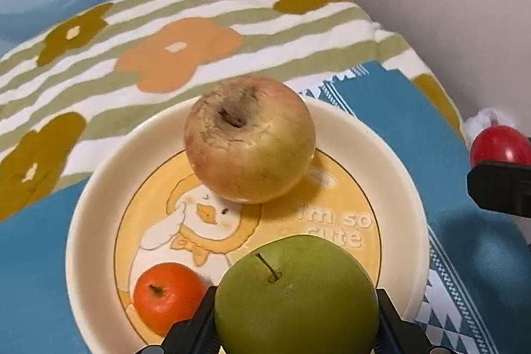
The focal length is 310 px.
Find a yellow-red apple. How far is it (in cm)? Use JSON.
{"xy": [250, 139], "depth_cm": 14.0}
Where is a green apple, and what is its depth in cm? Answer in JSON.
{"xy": [296, 313], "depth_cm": 7.5}
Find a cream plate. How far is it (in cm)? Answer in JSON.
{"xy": [98, 209], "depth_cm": 16.2}
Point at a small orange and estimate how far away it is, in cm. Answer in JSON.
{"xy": [169, 297], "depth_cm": 13.0}
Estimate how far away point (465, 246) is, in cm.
18.0
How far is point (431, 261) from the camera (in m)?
0.178
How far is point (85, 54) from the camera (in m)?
0.588
